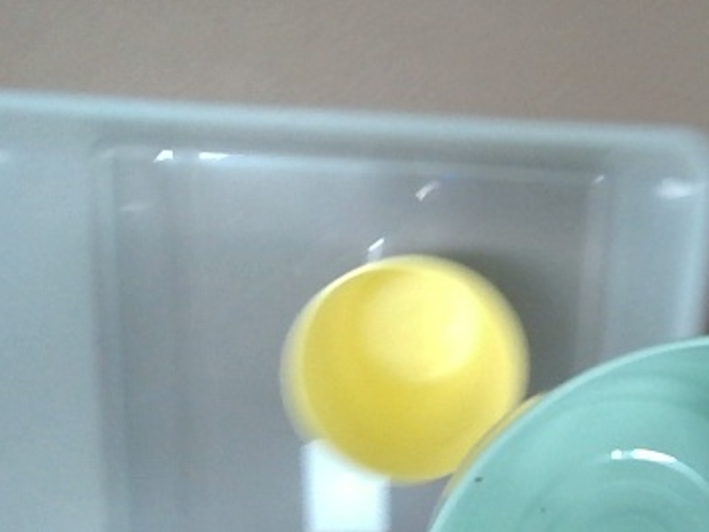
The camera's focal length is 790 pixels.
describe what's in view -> A yellow cup seen from above sits in a clear or grayish plastic tray, with part of a green bowl-like container at the lower right and a brownish surface behind.
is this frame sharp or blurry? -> Blurry, soft focus
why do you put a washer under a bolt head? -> It spreads the clamping load and protects the surface from damage.
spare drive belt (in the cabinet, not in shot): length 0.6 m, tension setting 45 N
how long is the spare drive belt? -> The spare drive belt is 0.6 m long.
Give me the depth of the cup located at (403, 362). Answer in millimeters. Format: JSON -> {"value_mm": 342}
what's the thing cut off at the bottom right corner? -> Green round bowl or cup
